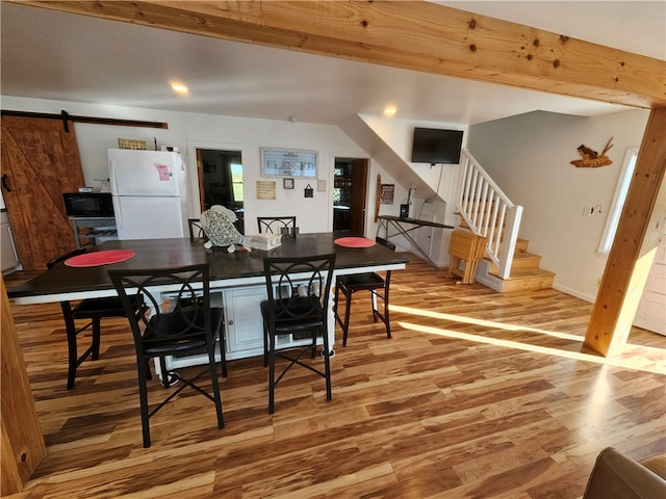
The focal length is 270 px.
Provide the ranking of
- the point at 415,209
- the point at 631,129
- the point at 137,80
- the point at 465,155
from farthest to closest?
the point at 415,209
the point at 465,155
the point at 631,129
the point at 137,80

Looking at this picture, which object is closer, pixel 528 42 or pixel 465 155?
pixel 528 42

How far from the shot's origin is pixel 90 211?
11.5 feet

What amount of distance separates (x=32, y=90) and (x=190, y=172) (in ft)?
5.78

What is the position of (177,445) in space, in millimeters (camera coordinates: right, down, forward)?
(-858, 1081, 1461)

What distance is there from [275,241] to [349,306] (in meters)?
0.88

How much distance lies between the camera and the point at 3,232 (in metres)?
3.53

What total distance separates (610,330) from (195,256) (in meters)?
3.43

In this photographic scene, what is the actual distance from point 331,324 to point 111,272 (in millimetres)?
1443

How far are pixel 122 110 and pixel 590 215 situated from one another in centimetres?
641

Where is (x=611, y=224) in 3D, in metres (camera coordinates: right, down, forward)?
(3.38, -0.31, 3.22)

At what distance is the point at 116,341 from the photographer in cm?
235

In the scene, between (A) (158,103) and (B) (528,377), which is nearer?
(B) (528,377)

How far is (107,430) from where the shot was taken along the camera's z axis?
5.04 feet

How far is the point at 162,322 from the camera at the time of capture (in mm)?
1561

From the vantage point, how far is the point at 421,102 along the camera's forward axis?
3.05 m

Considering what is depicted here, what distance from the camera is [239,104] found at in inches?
133

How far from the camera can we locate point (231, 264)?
1746 millimetres

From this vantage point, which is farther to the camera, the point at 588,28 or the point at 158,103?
the point at 158,103

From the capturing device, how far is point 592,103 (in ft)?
9.36

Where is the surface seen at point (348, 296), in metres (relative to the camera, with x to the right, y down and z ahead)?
(0.14, 0.42, 2.37)

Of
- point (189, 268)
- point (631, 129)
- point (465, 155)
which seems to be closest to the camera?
point (189, 268)

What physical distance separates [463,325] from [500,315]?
59cm
